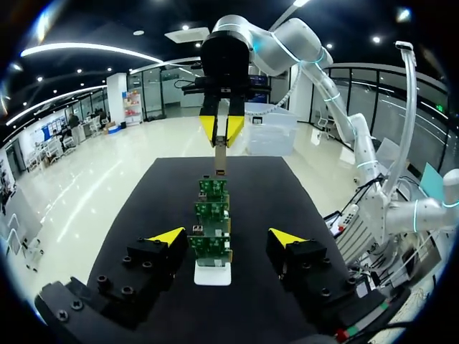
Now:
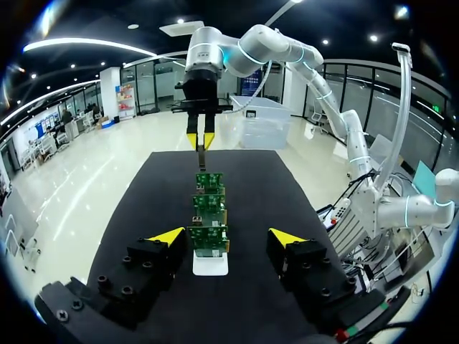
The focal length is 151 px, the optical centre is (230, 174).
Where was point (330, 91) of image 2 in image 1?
[338, 93]
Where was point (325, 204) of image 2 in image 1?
[332, 211]
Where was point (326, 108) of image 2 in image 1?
[334, 111]
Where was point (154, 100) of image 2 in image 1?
[161, 107]
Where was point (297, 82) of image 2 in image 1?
[303, 87]
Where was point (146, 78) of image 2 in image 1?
[153, 84]
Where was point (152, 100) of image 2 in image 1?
[159, 107]
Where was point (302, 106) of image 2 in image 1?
[308, 112]
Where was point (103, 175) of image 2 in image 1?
[109, 179]
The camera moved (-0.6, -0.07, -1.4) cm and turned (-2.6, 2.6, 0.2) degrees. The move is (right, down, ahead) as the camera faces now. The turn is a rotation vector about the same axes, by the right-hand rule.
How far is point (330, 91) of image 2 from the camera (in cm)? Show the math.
Same point in image 1: (338, 93)
Lens distortion: too large to triangulate
Depth ~ 50.4 cm
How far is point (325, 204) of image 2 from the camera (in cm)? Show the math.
Same point in image 1: (332, 211)
Lens distortion: too large to triangulate
Depth ~ 155.9 cm
